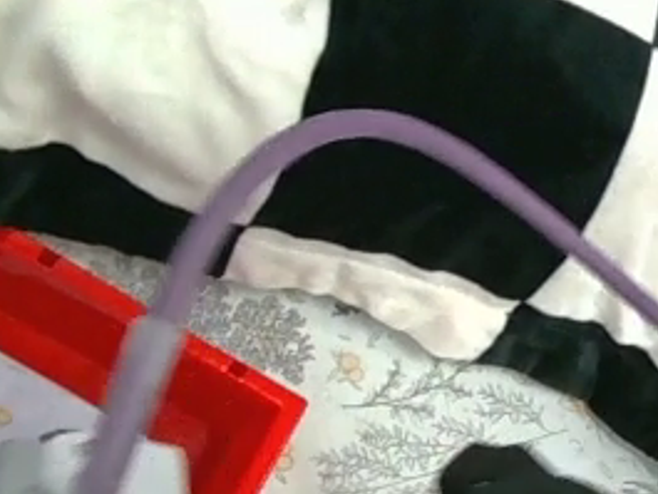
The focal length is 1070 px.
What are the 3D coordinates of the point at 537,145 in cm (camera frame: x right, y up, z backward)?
(9.7, 4.8, -50.1)

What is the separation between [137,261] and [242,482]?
0.496 ft

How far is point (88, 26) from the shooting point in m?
0.451

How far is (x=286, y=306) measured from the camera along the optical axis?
1.970ft

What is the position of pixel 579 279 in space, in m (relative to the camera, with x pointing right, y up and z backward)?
(0.130, -0.016, -0.550)

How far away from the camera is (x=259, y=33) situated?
460 millimetres

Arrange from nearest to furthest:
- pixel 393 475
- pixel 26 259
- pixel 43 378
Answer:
pixel 26 259 → pixel 43 378 → pixel 393 475

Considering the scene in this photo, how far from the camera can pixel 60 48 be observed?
455 millimetres

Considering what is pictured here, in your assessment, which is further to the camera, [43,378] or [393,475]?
[393,475]

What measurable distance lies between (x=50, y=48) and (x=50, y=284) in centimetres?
10.4

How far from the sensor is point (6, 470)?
10.64 inches

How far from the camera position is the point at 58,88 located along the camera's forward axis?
0.468 m

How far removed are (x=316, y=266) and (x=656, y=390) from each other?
0.702ft

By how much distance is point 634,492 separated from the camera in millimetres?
626

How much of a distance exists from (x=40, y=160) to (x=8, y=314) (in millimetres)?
78

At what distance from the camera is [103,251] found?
57.8cm

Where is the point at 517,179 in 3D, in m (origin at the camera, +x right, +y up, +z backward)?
(0.089, 0.032, -0.508)

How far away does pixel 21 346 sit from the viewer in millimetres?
540

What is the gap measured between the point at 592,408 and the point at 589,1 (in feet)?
0.846

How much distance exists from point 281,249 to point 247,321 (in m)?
0.067

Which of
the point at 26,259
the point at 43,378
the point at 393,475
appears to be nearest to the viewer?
the point at 26,259
